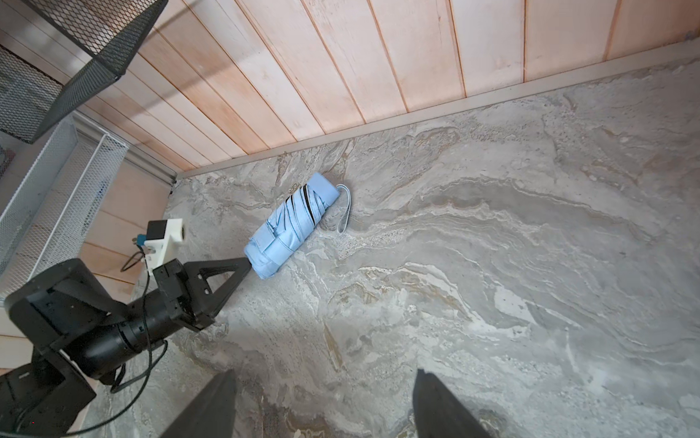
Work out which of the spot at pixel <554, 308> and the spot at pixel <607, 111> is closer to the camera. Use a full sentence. In the depth comparison of the spot at pixel <554, 308> and the spot at pixel <607, 111>, the closer one is the spot at pixel <554, 308>.
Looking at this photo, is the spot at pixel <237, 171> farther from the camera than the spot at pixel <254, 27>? yes
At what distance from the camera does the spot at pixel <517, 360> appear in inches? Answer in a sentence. The distance from the camera to the spot at pixel <517, 360> comes out to 9.8 inches.
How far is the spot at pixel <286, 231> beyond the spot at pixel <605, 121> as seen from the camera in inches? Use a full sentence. Seen from the camera, the spot at pixel <286, 231> lies further off than the spot at pixel <605, 121> by about 3.5 inches.
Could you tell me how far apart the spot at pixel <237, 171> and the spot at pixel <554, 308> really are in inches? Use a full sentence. In the real scene, the spot at pixel <237, 171> and the spot at pixel <554, 308> are separated by 21.4 inches, point to point.
